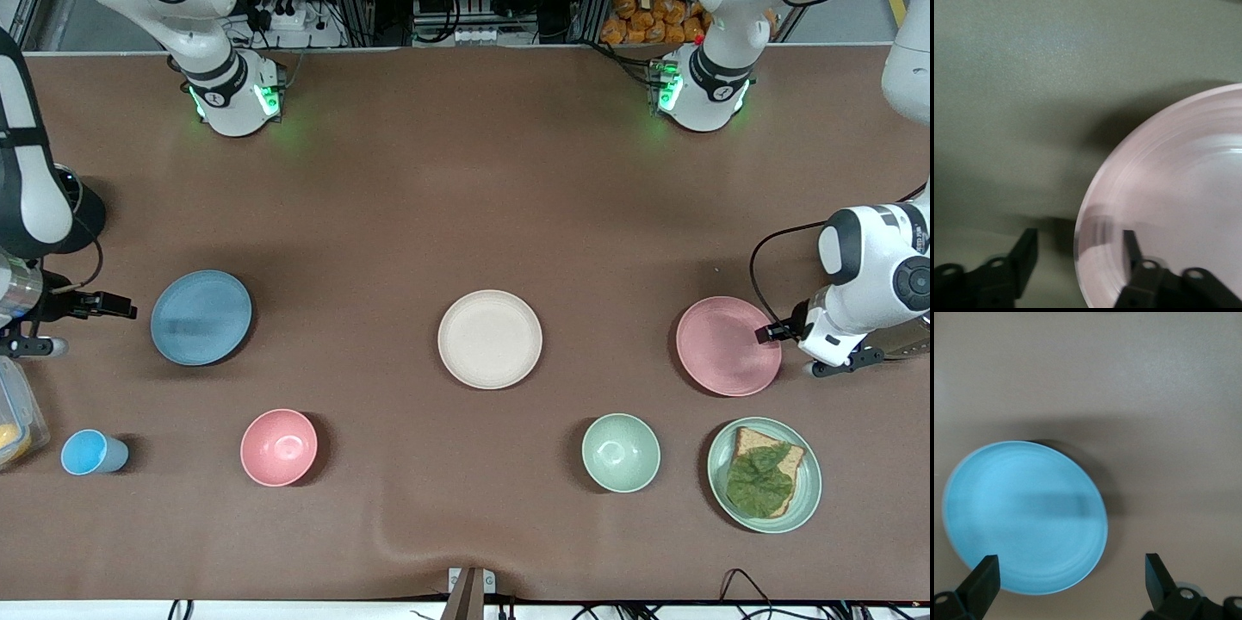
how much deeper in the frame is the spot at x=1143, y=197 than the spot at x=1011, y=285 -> 71 mm
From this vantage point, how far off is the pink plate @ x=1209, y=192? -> 160 mm
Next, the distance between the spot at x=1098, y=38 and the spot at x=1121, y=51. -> 15 mm
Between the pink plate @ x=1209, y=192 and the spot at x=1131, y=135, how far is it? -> 68 mm
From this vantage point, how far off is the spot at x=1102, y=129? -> 155 mm
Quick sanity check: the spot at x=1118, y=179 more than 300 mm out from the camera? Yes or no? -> no
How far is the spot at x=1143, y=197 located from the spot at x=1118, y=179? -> 22 mm
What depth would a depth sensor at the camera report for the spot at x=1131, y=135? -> 140 mm
